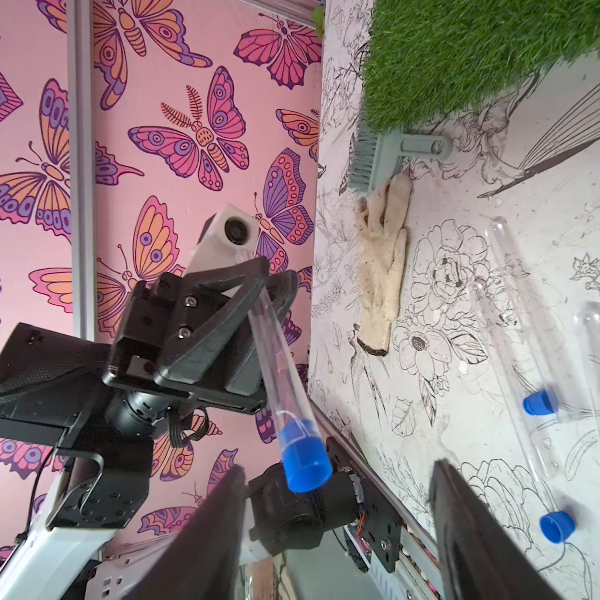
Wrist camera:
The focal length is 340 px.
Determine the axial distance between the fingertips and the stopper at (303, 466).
0.6 in
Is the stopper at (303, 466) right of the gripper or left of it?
Left
